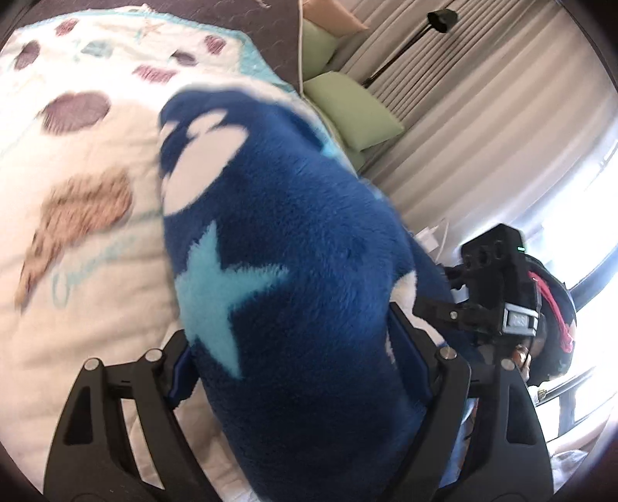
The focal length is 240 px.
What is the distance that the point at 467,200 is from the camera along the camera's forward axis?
3.107 feet

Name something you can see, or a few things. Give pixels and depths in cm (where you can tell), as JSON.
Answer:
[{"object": "shell-print quilt", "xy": [77, 270]}, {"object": "small garment", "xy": [309, 278], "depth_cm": 9.0}]

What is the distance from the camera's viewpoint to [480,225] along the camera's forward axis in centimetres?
93.1

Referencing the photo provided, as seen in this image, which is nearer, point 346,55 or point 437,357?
point 437,357

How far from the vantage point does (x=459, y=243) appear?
1015mm

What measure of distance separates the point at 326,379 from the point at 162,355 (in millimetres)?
65

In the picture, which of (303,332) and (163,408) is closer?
(163,408)

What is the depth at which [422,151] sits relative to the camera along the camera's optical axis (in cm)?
105.6

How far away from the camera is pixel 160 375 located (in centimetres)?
6.6

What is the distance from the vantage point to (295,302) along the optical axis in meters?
0.089

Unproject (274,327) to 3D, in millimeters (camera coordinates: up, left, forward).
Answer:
(-32, 9, 88)

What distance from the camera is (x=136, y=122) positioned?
204 mm

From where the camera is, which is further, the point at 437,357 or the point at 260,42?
the point at 260,42

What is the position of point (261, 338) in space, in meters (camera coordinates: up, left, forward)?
(-0.037, 0.015, 0.087)

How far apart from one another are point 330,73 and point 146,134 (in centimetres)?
127.2

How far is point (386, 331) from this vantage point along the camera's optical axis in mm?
99

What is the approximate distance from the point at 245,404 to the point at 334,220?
0.087 metres

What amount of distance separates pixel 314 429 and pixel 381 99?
1408mm
